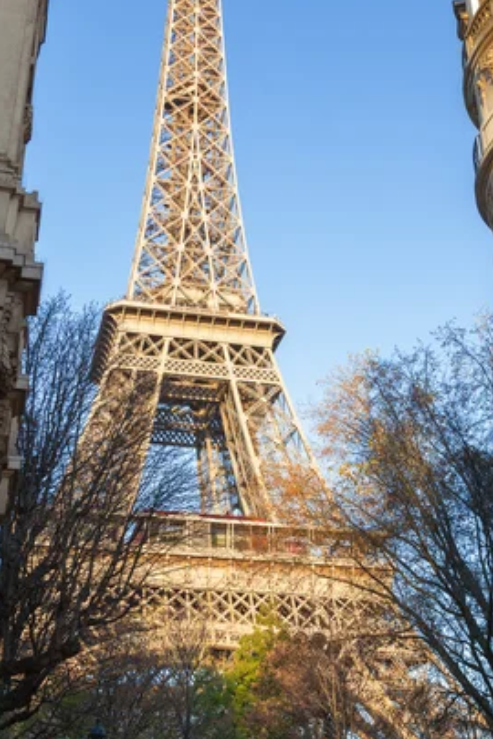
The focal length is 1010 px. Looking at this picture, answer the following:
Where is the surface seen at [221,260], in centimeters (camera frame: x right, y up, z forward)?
(-158, 700, 6410)

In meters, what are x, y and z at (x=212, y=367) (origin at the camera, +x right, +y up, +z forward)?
(-1.84, 0.11, 54.86)

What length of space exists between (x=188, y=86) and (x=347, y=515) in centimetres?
5509

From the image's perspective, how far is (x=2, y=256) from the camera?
35.7 ft

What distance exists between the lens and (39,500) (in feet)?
71.4

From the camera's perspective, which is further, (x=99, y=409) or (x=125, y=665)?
(x=125, y=665)

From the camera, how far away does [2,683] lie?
19630 millimetres

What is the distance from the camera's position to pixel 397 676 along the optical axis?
102ft

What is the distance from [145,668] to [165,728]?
3.00 metres

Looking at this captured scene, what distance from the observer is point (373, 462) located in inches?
832

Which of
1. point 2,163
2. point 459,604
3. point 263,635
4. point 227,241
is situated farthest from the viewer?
point 227,241

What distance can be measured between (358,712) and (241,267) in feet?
116

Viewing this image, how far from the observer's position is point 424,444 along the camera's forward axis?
21.2 m

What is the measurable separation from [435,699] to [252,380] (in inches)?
1125

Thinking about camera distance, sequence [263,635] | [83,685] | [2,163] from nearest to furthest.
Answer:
[2,163] → [83,685] → [263,635]

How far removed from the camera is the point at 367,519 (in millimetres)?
21482

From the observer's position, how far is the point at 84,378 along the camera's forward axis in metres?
22.8

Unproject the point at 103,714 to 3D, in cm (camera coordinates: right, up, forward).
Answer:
(-408, -979, 2914)

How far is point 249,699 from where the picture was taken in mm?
40489

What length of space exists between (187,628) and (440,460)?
22.3 meters

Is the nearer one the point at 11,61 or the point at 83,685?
the point at 11,61

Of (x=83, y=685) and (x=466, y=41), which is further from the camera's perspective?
(x=83, y=685)

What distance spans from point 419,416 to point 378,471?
5.07 feet
